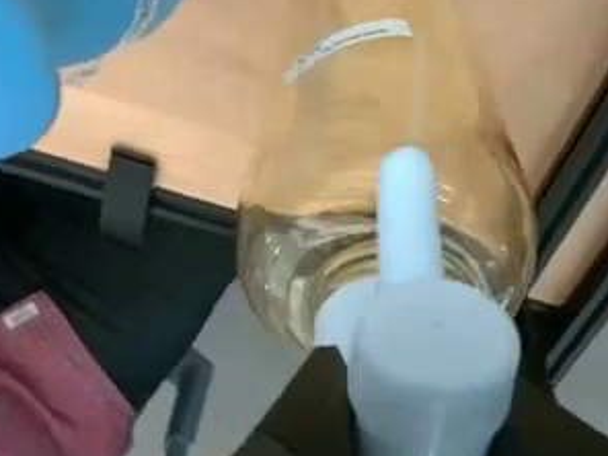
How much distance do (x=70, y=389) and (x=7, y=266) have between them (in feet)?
0.410

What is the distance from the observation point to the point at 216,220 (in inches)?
17.70

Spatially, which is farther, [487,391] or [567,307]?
[567,307]

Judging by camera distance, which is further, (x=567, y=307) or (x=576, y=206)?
(x=567, y=307)

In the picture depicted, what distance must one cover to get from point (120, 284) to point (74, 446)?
15.4 centimetres

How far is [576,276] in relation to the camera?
457 mm

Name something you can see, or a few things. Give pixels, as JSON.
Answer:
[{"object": "white-topped spray bottle", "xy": [389, 134]}]

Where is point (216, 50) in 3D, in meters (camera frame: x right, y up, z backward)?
(-0.047, 0.096, -0.372)

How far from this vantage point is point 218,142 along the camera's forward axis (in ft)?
1.354

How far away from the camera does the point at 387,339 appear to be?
0.077 m

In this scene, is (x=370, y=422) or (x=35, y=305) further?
(x=35, y=305)

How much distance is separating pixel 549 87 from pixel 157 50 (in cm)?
21.6

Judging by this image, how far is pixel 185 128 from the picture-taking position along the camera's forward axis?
0.407 m

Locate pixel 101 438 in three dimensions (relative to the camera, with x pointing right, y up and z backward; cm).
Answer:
(-19.0, -19.9, -63.1)

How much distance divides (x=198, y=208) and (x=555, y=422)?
0.386 m

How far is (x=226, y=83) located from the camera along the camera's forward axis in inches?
15.15

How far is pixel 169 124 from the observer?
0.407 meters

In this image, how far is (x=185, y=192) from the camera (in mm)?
439
